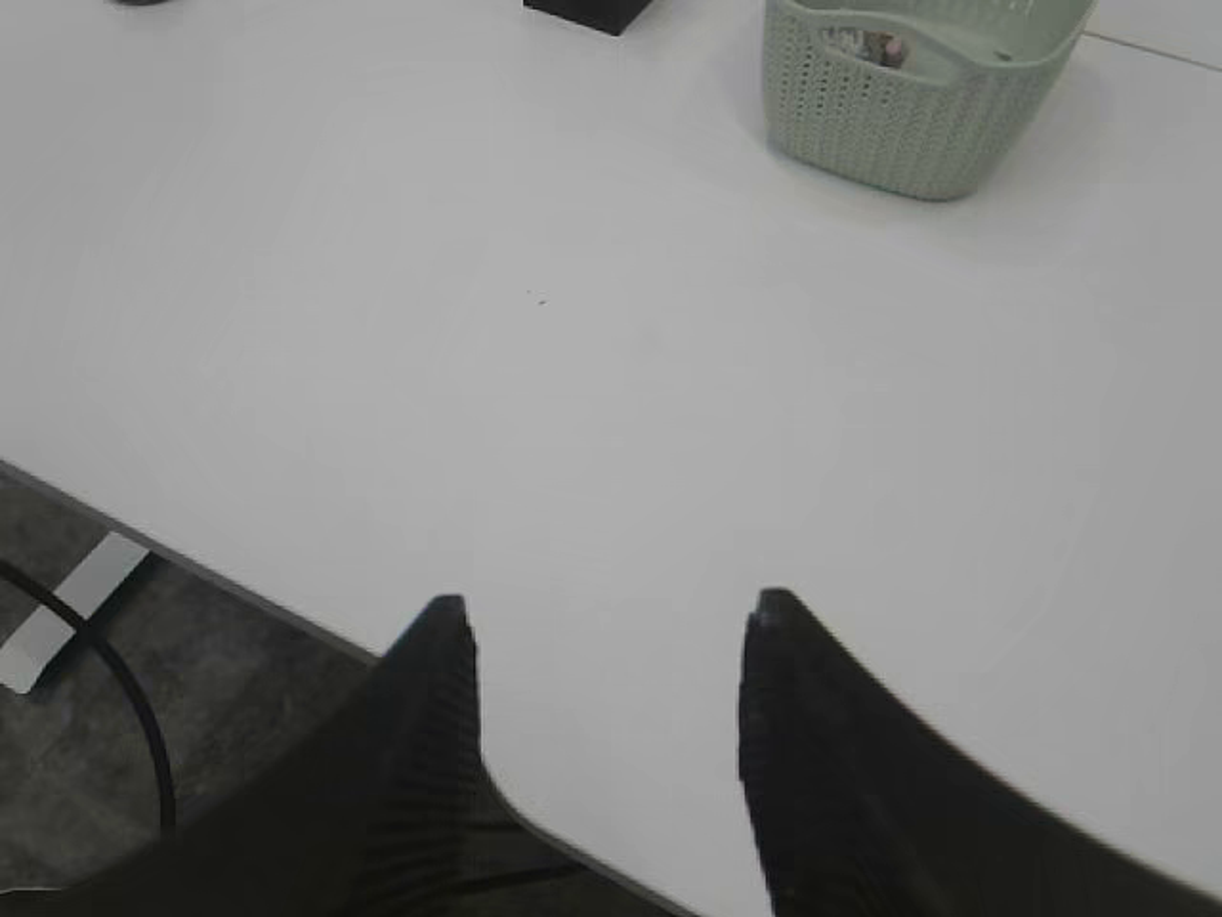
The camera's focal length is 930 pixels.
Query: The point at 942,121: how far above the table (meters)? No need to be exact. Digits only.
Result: 0.06
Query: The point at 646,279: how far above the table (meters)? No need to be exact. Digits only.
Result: 0.00
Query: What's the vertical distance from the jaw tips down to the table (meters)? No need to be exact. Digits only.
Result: 0.22
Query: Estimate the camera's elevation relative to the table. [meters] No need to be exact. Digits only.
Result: 0.33
